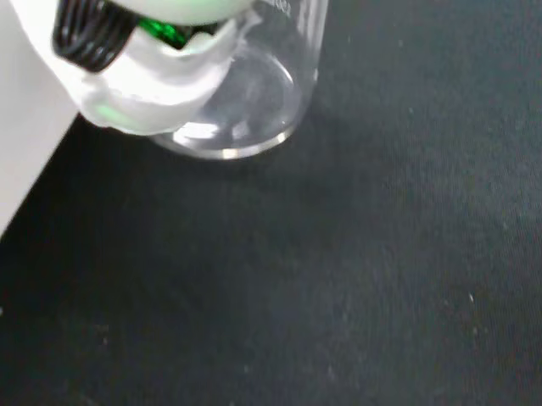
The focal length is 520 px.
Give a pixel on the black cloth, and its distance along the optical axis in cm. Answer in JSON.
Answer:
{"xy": [340, 280], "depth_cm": 13.8}

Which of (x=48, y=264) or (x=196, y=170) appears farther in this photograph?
(x=196, y=170)

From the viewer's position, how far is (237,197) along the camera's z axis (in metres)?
0.151

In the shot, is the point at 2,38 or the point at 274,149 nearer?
the point at 2,38

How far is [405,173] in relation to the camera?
164 millimetres

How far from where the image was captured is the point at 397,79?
7.53 inches

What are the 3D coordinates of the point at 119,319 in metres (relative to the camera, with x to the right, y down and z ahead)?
(-0.037, 0.028, 0.126)

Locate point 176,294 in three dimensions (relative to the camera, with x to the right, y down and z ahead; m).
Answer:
(-0.024, 0.023, 0.131)

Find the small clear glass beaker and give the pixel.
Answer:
(254, 91)

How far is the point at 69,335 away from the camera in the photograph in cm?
12.2

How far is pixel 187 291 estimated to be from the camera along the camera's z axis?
0.433ft

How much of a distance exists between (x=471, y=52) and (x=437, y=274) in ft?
0.349

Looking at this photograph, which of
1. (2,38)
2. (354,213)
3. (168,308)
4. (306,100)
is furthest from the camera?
(306,100)

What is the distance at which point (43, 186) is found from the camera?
0.483 ft

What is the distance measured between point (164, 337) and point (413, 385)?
6.0cm

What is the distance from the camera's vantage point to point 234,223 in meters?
0.146

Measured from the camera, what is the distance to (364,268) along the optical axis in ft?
0.462

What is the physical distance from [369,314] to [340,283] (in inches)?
0.43

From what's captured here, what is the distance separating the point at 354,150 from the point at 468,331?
0.214 ft
